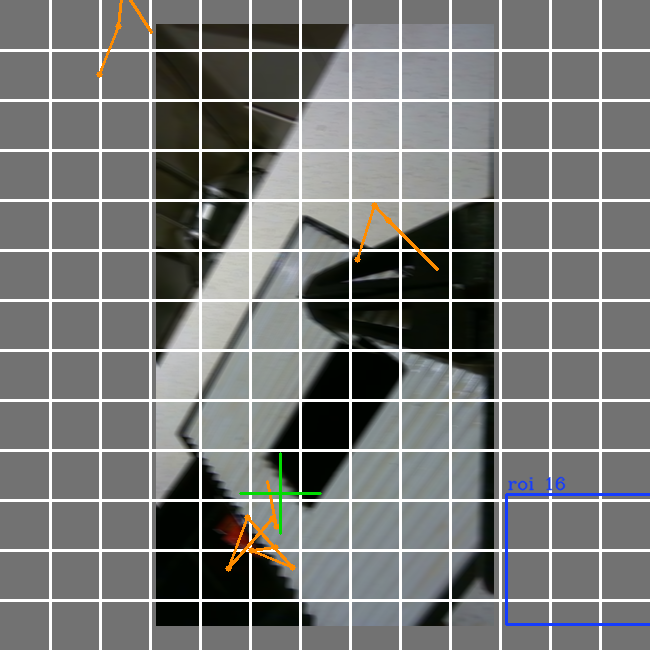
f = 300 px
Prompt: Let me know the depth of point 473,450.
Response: The depth is 9.6 cm.

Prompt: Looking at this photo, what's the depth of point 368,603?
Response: Roughly 10.4 cm from the viewpoint.

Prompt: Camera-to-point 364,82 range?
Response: 33.0 cm or so.

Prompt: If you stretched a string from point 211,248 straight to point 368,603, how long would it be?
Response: About 142.8 cm apart.

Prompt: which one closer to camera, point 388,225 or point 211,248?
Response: Closer: point 388,225

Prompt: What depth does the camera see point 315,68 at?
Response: Somewhere near 63.1 cm.

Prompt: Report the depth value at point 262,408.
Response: Maybe 14.0 cm.

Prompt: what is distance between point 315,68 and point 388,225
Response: Straight line: 55.9 cm.

